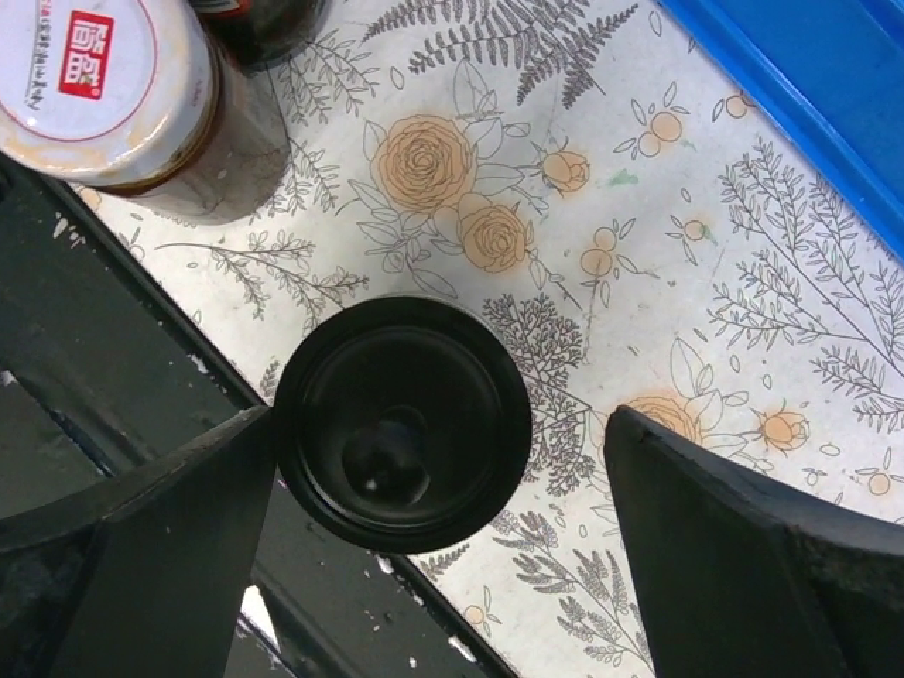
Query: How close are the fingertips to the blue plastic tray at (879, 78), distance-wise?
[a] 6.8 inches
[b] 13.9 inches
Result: [a]
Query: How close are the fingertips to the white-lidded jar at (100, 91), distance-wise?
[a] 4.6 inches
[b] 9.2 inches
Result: [a]
